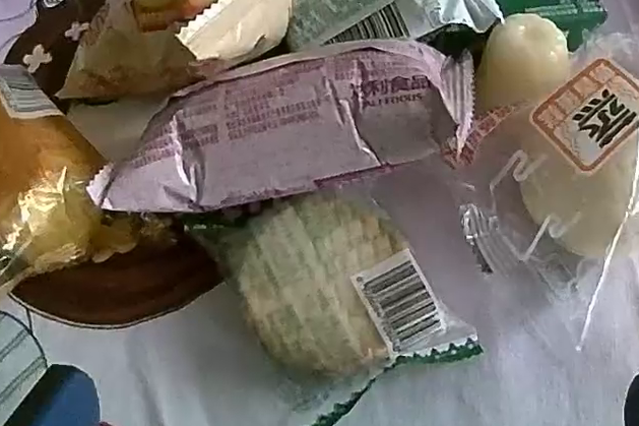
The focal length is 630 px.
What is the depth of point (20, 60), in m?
0.245
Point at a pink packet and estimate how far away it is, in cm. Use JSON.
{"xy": [323, 115], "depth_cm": 15.9}
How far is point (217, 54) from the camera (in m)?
0.168
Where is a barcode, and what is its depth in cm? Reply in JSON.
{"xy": [397, 294], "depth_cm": 16.8}
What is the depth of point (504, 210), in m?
0.180
